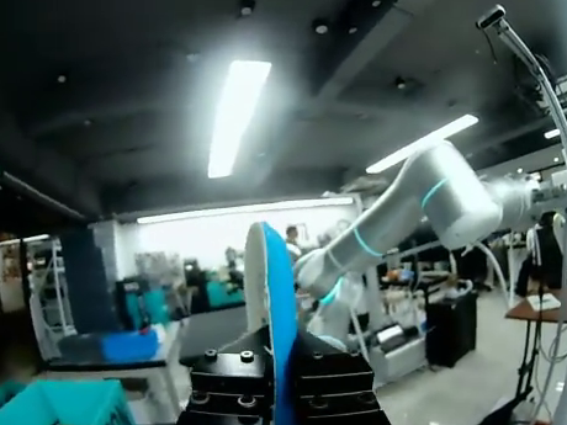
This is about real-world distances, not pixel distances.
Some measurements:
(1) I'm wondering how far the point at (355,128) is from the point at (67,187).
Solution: 519 centimetres
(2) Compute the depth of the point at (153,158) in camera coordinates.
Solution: 444 centimetres
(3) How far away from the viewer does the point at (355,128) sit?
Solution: 423 centimetres
